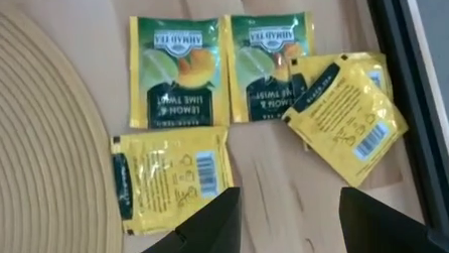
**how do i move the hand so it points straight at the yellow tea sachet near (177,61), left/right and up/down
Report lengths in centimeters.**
7.0 left, 3.3 up

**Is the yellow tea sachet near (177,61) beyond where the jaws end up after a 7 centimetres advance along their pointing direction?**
Yes.

